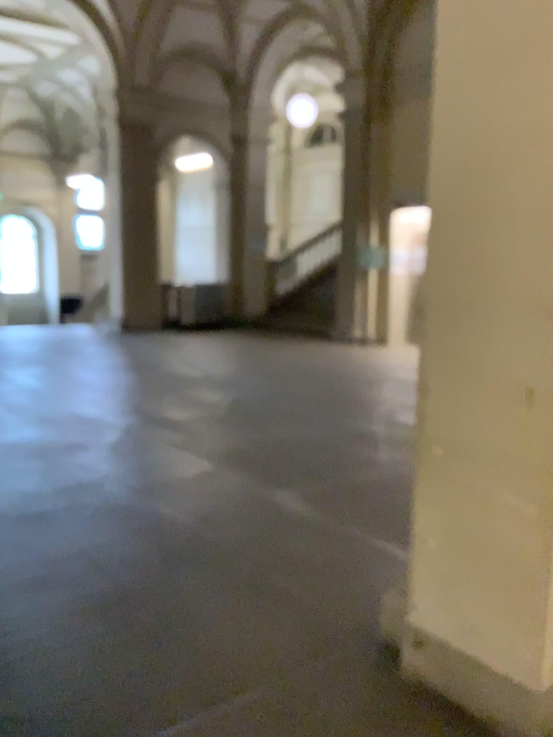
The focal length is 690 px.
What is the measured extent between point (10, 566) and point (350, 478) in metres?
2.35

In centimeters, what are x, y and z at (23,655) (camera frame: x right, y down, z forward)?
(-99, 112, 272)

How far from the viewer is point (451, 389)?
2.37 meters

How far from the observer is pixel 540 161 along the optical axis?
6.67 feet

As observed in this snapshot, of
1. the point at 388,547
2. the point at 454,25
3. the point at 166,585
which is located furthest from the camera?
the point at 388,547

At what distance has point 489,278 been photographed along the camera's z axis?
2.21m

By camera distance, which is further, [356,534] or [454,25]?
[356,534]

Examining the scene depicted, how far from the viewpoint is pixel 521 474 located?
7.16 feet

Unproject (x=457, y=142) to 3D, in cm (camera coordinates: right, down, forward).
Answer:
(60, -75, 225)

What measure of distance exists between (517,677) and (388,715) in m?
0.47

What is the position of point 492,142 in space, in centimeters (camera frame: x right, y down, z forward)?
(68, -71, 216)

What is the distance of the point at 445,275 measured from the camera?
92.3 inches

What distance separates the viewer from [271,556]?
3659 mm

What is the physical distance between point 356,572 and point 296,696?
1.07m

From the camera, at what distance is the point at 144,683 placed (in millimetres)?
2554

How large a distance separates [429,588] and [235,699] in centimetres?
80

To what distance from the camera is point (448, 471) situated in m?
2.41

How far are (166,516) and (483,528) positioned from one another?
7.67ft

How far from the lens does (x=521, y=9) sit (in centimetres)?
204

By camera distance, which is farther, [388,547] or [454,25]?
[388,547]

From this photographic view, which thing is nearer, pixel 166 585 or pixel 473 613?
pixel 473 613

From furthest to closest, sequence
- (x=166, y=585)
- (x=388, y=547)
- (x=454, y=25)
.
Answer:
(x=388, y=547)
(x=166, y=585)
(x=454, y=25)

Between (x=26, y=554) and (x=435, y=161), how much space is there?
9.21ft
